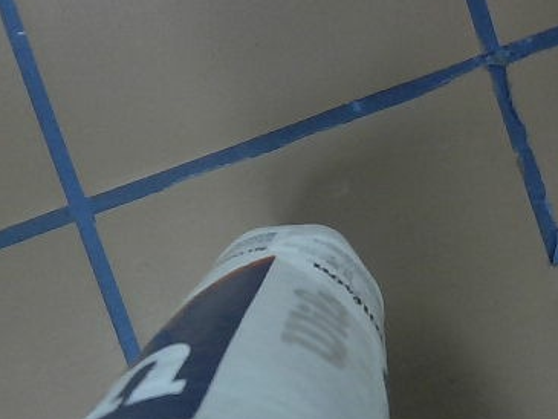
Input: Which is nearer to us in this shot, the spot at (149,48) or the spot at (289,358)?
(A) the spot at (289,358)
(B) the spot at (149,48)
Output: A
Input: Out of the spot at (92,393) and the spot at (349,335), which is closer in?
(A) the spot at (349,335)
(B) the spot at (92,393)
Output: A
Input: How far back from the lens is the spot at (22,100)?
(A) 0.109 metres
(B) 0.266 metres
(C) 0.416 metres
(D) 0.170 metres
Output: C
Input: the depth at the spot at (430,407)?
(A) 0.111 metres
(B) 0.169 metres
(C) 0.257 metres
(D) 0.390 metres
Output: D
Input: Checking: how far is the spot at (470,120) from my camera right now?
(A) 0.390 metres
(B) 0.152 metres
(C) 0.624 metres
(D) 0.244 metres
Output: A
